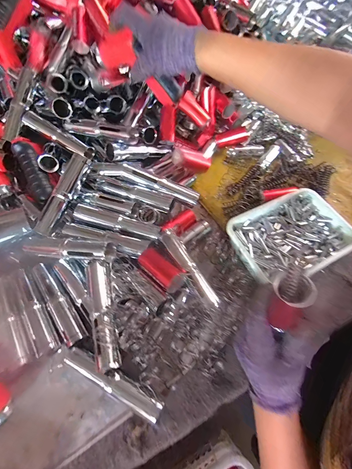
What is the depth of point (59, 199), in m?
0.33
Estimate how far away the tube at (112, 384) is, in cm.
27.8
